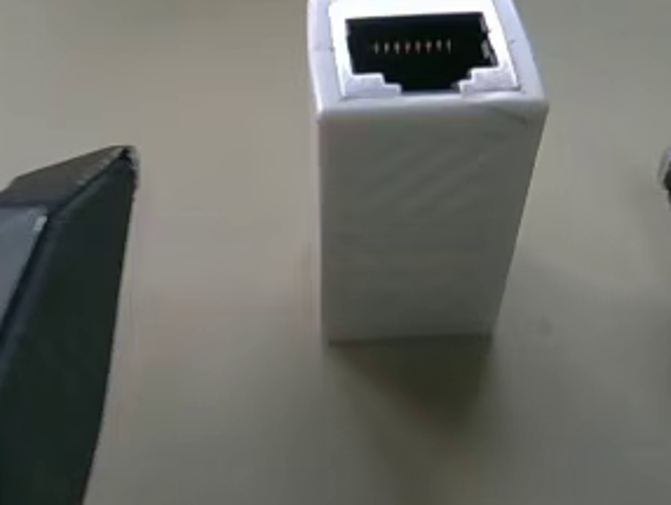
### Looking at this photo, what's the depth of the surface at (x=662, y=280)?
roughly 11.0 cm

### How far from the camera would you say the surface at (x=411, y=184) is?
roughly 8.8 cm

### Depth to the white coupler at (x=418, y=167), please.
roughly 8.6 cm

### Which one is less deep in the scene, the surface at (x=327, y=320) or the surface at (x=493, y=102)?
the surface at (x=493, y=102)

